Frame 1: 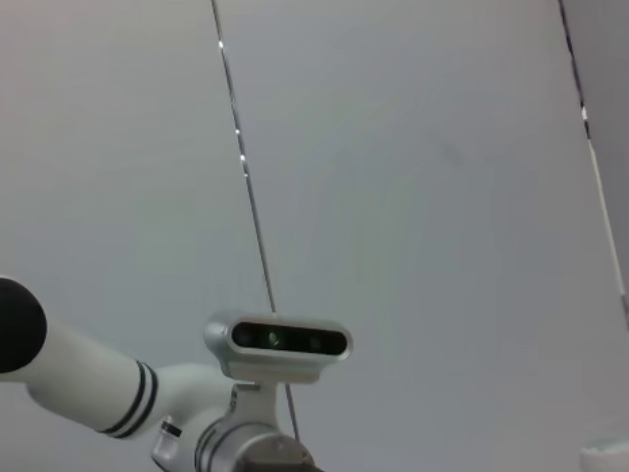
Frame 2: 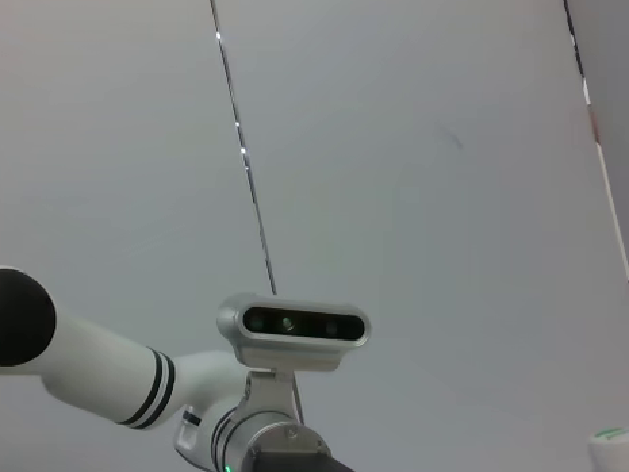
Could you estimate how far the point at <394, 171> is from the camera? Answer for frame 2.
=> That's 35.8 inches.
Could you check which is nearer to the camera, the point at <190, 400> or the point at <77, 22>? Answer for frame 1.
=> Looks like the point at <190, 400>.
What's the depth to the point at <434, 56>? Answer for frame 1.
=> Around 37.0 inches.
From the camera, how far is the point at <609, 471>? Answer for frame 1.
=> It's 17.7 inches away.
